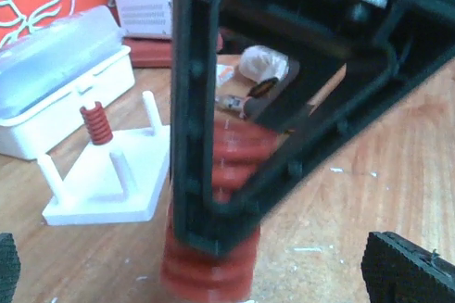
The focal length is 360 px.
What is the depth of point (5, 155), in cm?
54.8
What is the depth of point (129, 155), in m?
0.44
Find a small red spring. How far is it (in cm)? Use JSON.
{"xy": [95, 123], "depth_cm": 46.5}
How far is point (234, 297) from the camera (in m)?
0.10
